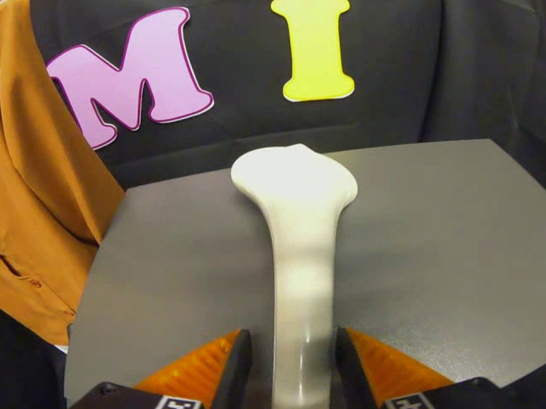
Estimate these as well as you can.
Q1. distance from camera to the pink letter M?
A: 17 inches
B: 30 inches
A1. A: 17 inches

